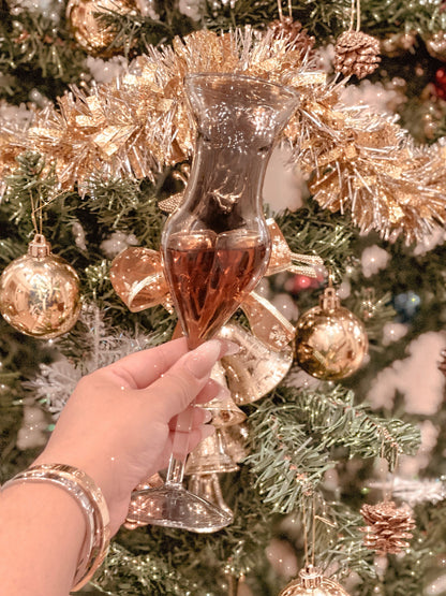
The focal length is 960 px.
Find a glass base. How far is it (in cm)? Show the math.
Location: (176, 510)
Edge pixels: (131, 503), (232, 519)
Span in the image = √((232 - 131)² + (519 - 503)²) = 102 px
True span ≈ 6.3 cm
Distance from the camera = focal length · true span / span in the image = 960 · 6.3 / 102 = 59.3 cm
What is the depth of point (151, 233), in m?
0.742
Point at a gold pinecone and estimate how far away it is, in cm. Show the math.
Location: (386, 527)
Edge pixels: (371, 505), (401, 550)
Span in the image = √((401 - 371)² + (550 - 505)²) = 54 px
True span ≈ 4.3 cm
Distance from the camera = focal length · true span / span in the image = 960 · 4.3 / 54 = 76.4 cm
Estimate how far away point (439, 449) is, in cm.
94.2
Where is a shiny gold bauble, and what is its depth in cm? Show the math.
Location: (330, 339)
Edge pixels: (326, 288), (333, 379)
Span in the image = √((333 - 326)² + (379 - 288)²) = 91 px
True span ≈ 6.9 cm
Distance from the camera = focal length · true span / span in the image = 960 · 6.9 / 91 = 72.8 cm
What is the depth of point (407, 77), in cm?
87.4
